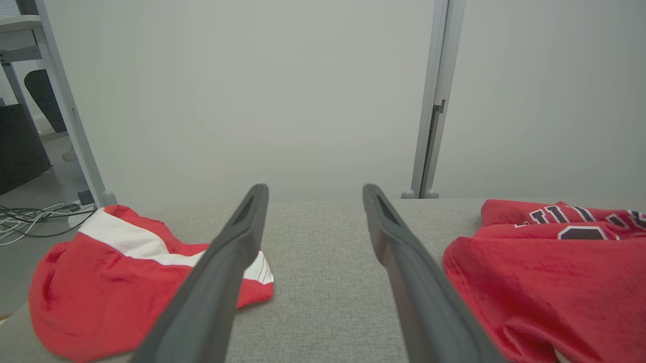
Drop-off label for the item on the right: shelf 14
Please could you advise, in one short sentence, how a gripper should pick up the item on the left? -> Please pinch a raised fold of the soft cloth gently and lift it slowly.
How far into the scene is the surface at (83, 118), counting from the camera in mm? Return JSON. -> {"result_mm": 678}
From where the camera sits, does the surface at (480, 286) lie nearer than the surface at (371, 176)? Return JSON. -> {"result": true}
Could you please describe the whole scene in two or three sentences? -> Two dark gripper fingers point forward over a grey, fabric-like surface, with a crumpled red and white cloth item on the left and a red one with dark and white lettering on the right. Plain pale panels stand behind them. Some cables and part of a white table can be seen at the far left.
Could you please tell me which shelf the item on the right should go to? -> It should go to shelf 14.
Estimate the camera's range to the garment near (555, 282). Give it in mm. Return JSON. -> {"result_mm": 189}
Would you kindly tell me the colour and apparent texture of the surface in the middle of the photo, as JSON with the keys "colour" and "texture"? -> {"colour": "grey", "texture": "woven fabric"}
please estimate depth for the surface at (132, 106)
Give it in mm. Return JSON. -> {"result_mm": 660}
